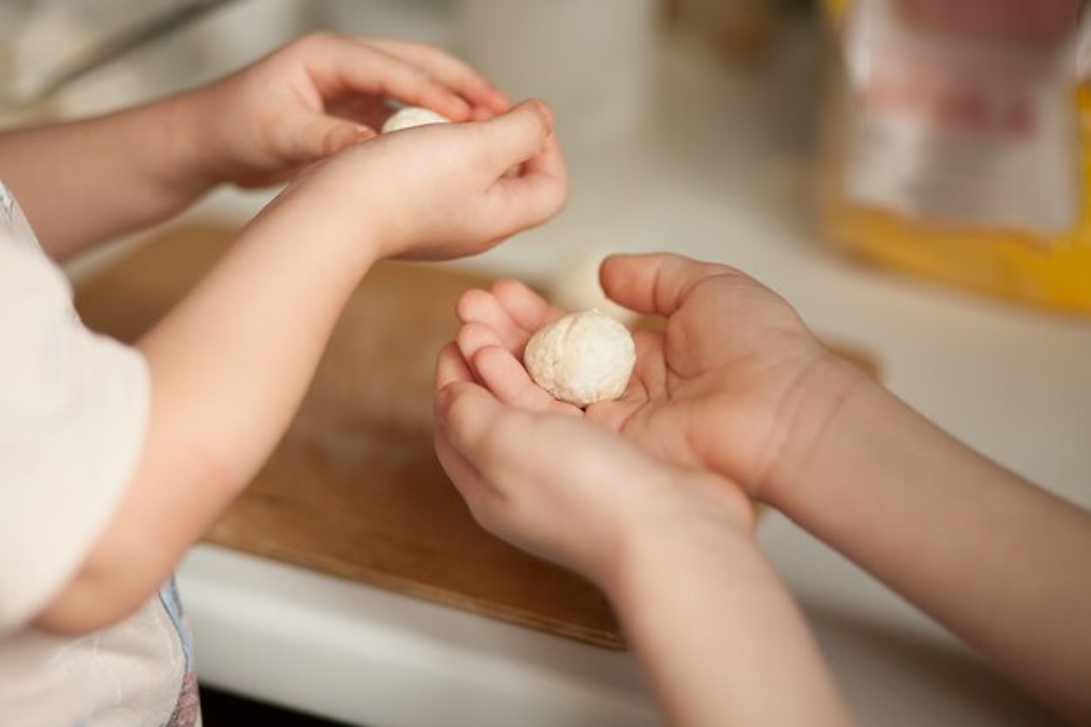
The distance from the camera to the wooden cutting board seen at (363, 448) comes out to 62.6 centimetres.
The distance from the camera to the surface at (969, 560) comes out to 47.8 centimetres.
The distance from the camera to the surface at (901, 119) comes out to 71.8 centimetres.
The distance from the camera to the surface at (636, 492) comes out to 44.8 centimetres.
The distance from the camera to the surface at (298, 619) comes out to 54.5 centimetres.
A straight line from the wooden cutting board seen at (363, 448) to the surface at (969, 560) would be 23.1 centimetres long.
